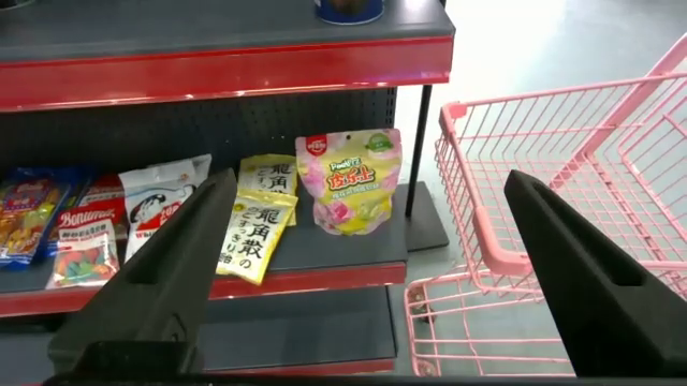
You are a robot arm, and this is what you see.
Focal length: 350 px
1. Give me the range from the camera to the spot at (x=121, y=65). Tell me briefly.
About 0.295 meters.
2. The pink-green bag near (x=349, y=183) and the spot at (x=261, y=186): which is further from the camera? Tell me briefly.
The spot at (x=261, y=186).
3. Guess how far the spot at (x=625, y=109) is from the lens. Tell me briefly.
Estimated at 0.632 meters.
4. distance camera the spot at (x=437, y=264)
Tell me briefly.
1.206 meters from the camera.
